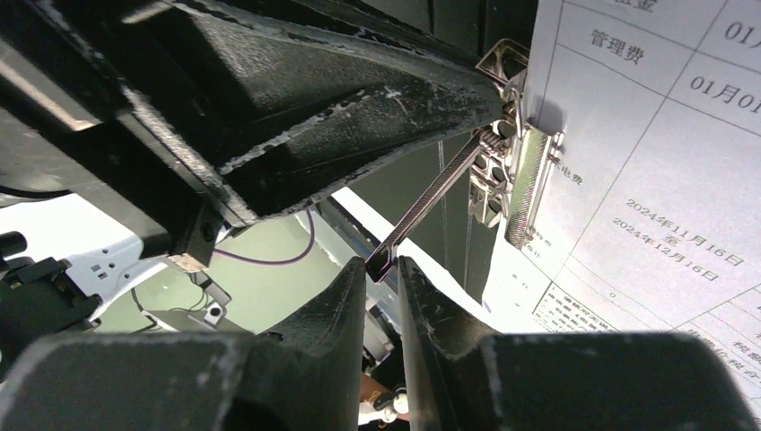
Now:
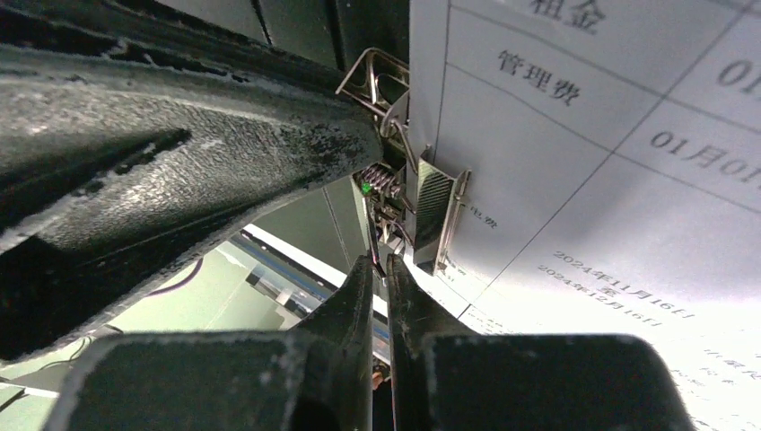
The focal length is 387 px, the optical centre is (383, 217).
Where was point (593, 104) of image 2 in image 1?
[651, 60]
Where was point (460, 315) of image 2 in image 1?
[541, 297]
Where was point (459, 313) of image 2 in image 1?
[541, 295]
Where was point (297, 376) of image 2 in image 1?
on the gripper
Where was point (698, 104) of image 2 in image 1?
[717, 54]
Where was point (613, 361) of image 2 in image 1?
on the gripper
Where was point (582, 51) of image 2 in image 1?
[644, 24]
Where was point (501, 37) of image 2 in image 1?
[595, 19]
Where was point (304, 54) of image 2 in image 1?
[462, 45]
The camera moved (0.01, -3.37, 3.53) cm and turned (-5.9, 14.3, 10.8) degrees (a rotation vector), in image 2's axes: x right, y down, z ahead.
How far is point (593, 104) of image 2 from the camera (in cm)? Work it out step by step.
Match in image 1: (651, 60)
Lens distortion: small
With the camera's turn undone = (651, 60) rotated by (5.9, -14.3, -10.8) degrees = (503, -3)
Shift in y = -3 - 104 = -107 px
Pixels from centre = -3 - 217 = -220 px
Depth = (focal length * move down - pixels from centre * move ahead) / shift = (387 * (-3.37) - (-220) * 3.53) / (-107) = (-1304.19 - (-776.6)) / (-107) = -527.59 / (-107) = 4.9 cm
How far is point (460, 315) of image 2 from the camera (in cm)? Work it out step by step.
Match in image 1: (541, 297)
Lens distortion: small
With the camera's turn undone = (541, 297) rotated by (5.9, -14.3, -10.8) degrees = (443, 232)
Shift in y = 232 - 315 = -83 px
Pixels from centre = 232 - 217 = 15 px
Depth = (focal length * move down - pixels from centre * move ahead) / shift = (387 * (-3.37) - 15 * 3.53) / (-83) = (-1304.19 - 52.95) / (-83) = -1357.14 / (-83) = 16.4 cm
